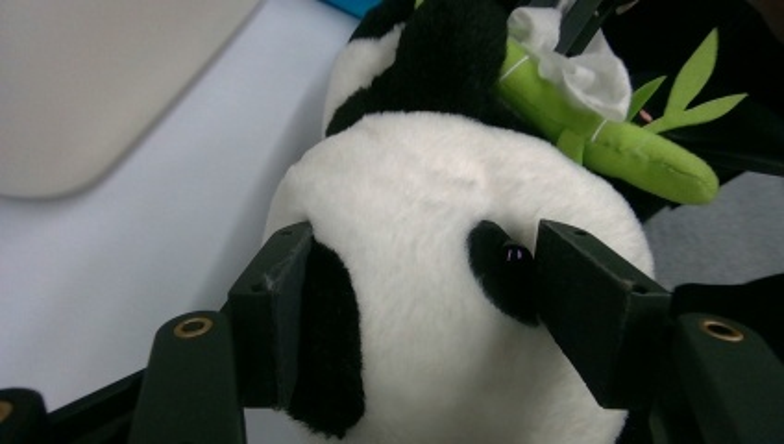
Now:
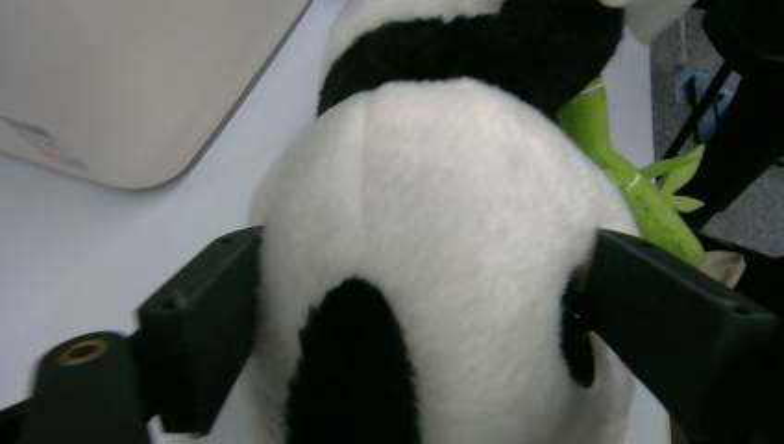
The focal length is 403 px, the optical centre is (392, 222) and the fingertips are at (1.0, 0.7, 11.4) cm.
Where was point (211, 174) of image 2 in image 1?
[139, 183]
